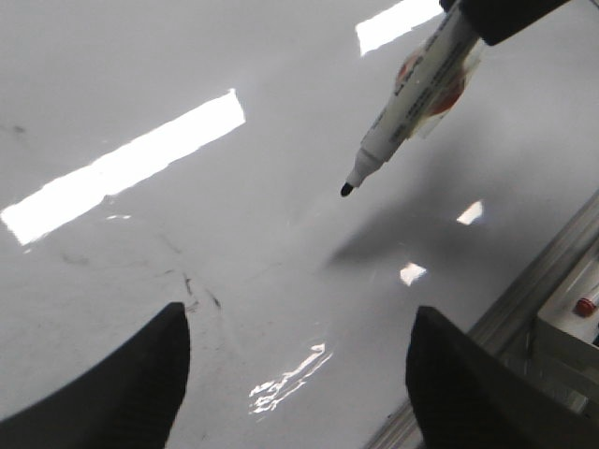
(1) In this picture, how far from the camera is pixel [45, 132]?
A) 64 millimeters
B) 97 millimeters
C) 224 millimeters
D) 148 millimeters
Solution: C
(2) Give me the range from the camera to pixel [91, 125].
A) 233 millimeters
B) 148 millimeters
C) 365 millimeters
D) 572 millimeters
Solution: A
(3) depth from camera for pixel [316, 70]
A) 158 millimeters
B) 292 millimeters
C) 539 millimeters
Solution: B
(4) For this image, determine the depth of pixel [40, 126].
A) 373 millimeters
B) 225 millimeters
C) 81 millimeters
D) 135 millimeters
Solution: B
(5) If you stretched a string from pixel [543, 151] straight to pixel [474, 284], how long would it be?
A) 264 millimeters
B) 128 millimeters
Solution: B
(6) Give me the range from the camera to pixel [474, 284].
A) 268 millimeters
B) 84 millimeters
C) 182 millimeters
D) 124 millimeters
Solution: A
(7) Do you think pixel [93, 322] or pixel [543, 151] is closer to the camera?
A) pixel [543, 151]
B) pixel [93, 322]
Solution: B
